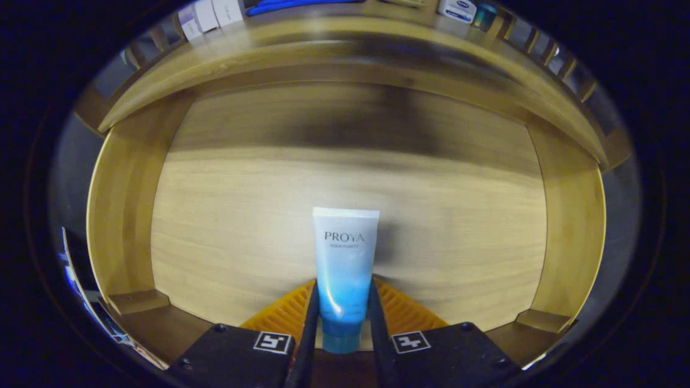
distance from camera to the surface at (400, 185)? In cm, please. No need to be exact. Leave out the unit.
16
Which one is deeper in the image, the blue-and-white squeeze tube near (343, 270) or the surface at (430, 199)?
surface at (430, 199)
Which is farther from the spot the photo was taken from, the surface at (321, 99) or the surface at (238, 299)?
surface at (321, 99)
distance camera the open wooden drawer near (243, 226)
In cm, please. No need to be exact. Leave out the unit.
15
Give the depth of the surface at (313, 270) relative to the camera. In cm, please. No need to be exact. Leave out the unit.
14
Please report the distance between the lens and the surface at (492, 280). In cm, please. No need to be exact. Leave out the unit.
13
